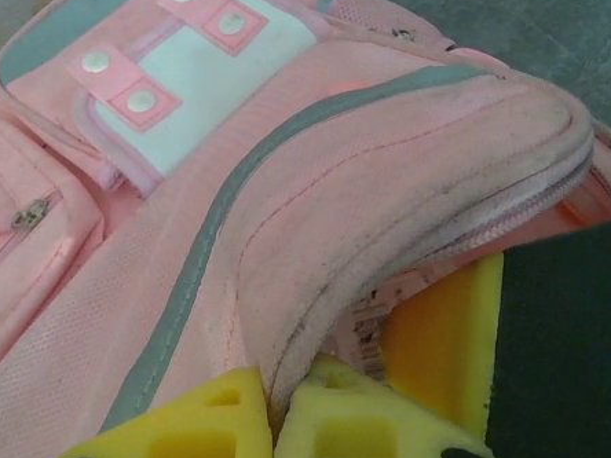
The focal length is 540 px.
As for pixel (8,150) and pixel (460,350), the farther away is pixel (8,150).
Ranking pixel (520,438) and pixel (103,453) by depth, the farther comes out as pixel (520,438).
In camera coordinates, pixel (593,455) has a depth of 85 millimeters.
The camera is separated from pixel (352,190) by 97 millimeters.
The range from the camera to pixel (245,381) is 84 millimeters.
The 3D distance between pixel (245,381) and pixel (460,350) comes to 43 millimeters.
